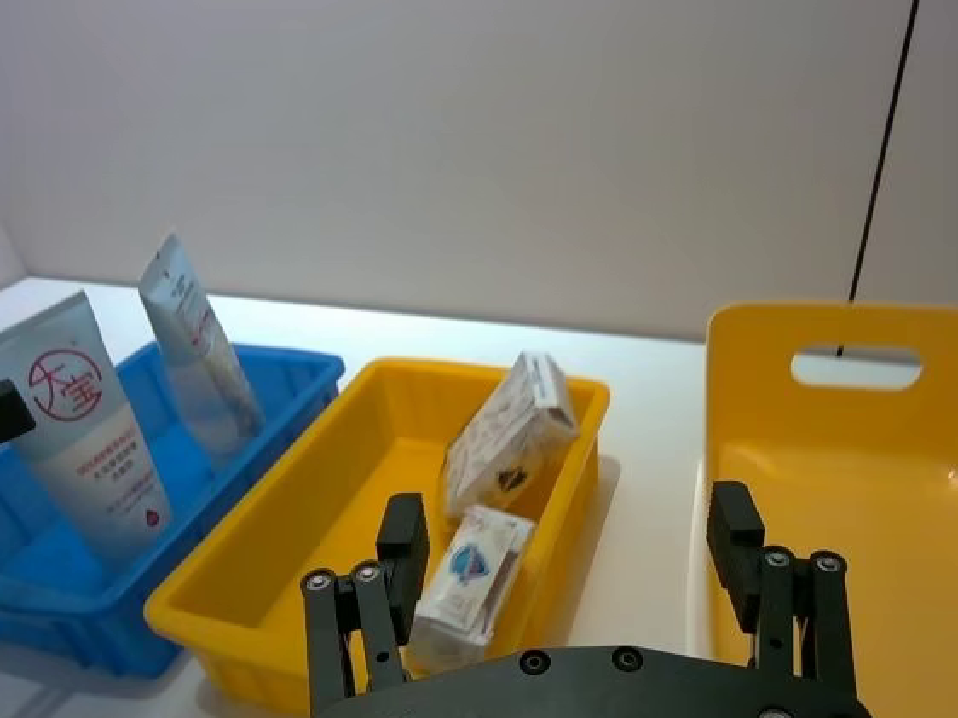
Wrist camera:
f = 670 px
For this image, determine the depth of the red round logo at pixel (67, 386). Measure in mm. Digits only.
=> 337
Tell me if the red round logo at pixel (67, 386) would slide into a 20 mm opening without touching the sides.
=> No.
